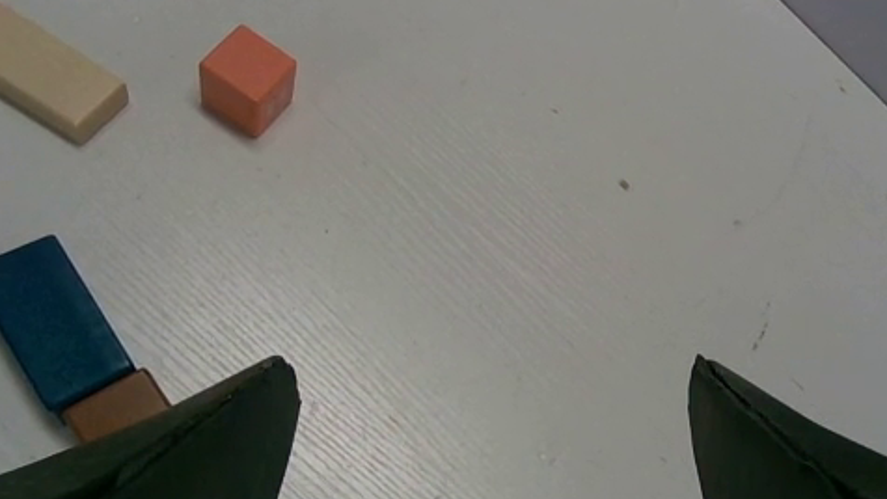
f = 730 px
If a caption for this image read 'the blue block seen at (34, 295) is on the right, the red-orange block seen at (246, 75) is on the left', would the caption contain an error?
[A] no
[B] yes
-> B
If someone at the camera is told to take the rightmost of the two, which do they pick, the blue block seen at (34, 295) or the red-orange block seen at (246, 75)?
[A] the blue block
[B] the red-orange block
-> B
